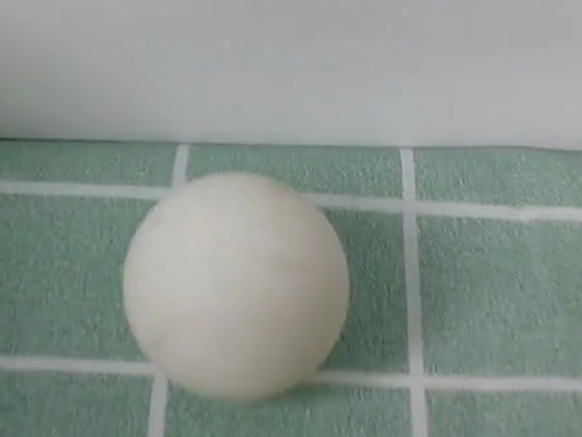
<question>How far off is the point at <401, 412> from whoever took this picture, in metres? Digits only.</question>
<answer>0.228</answer>
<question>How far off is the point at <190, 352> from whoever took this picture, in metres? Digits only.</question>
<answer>0.208</answer>
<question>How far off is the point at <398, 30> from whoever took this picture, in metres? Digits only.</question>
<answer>0.244</answer>
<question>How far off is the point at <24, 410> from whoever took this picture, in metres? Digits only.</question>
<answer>0.224</answer>
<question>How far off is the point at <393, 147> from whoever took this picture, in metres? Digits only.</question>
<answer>0.273</answer>
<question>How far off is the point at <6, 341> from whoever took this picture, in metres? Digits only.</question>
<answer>0.233</answer>
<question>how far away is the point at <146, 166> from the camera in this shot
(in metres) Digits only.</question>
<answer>0.262</answer>
